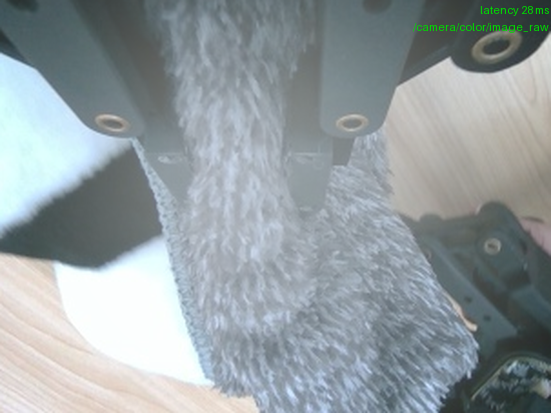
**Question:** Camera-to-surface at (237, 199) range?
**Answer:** About 80 mm from the camera.

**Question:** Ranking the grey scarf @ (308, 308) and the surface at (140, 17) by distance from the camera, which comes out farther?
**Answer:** The grey scarf @ (308, 308), I'd say.

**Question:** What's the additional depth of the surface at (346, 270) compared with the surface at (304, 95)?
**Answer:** 30 mm behind.

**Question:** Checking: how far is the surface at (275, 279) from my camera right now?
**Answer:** 89 mm, roughly.

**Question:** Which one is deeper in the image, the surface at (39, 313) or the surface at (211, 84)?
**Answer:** Probably the surface at (39, 313).

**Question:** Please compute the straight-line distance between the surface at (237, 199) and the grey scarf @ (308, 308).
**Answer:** roughly 36 mm

